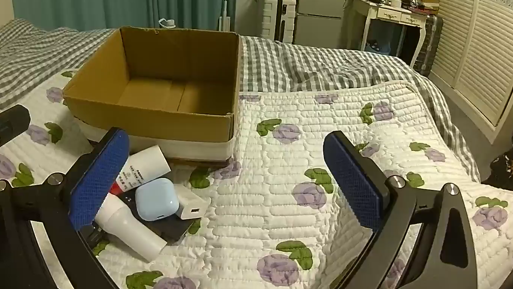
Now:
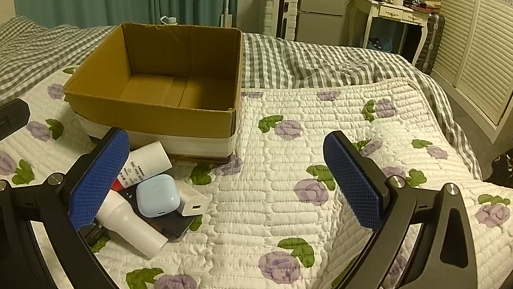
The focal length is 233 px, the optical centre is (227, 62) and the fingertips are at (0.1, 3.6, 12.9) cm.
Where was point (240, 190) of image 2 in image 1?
[238, 194]
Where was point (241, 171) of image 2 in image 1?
[240, 175]
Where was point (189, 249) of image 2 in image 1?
[188, 252]
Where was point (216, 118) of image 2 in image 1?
[214, 122]
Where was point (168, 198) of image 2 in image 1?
[166, 201]
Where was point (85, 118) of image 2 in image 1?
[84, 122]
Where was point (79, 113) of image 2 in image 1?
[78, 117]
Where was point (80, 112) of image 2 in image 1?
[79, 117]
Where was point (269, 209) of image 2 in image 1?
[267, 212]
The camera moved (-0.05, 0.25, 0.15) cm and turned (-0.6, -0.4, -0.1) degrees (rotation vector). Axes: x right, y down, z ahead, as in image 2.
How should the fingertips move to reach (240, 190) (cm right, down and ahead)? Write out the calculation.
Same point in image 1: (238, 194)
Lens distortion: too large to triangulate
Depth by eye ≈ 25.4 cm
Right of the camera ≈ 1.6 cm
Down from the camera ≈ 15.6 cm
From the fingertips = (right, down, depth) − fingertips = (1.6, 15.6, 25.4) − (0.1, 3.6, 12.9) = (1.5, 12.0, 12.5) cm
Would closing now pinch that exact spot? no
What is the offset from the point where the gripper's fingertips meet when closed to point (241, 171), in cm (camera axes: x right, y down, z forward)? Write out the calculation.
Same point in image 1: (240, 175)
Lens distortion: small
With the camera's turn undone = (240, 175) rotated by (0.6, 0.4, 0.1) degrees = (241, 172)
Disparity in y = 172 − 171 = 1 px, too small to triangulate
Depth by eye ≈ 27.9 cm
Right of the camera ≈ 1.9 cm
Down from the camera ≈ 14.1 cm
From the fingertips = (right, down, depth) − fingertips = (1.9, 14.1, 27.9) − (0.1, 3.6, 12.9) = (1.8, 10.5, 15.0) cm
Would closing now pinch that exact spot? no
